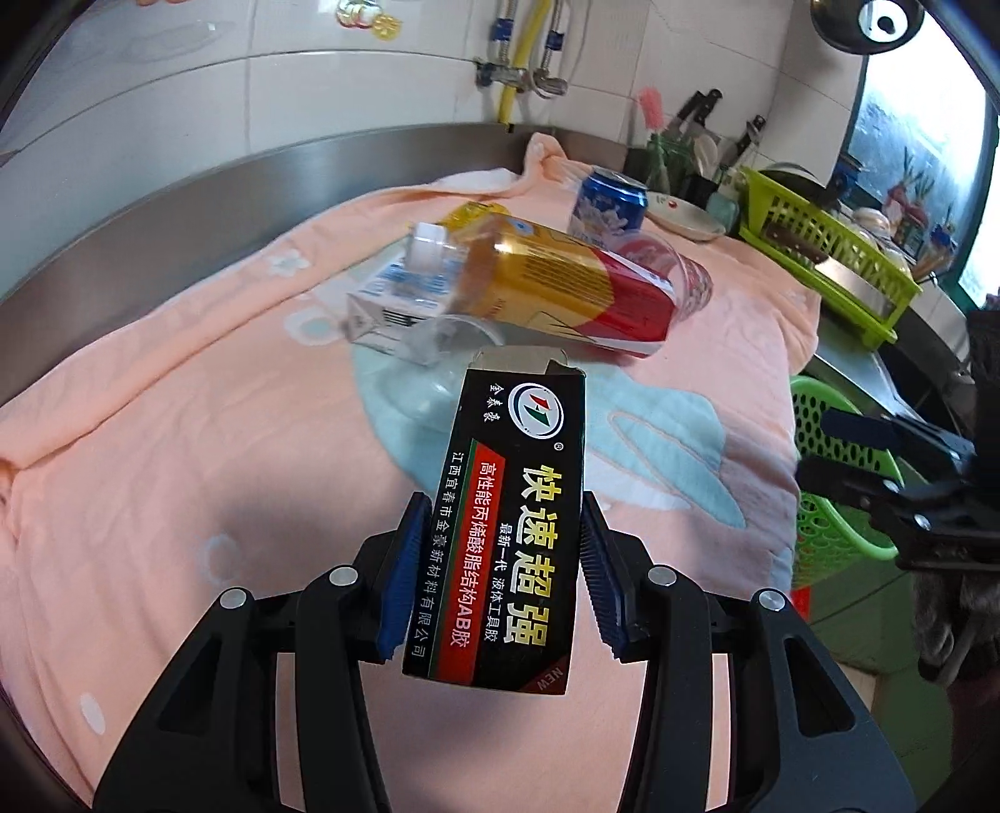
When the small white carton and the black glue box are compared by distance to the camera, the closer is the black glue box.
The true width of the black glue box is 4.2 cm.
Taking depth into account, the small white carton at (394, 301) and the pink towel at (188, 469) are 16.1 cm apart.
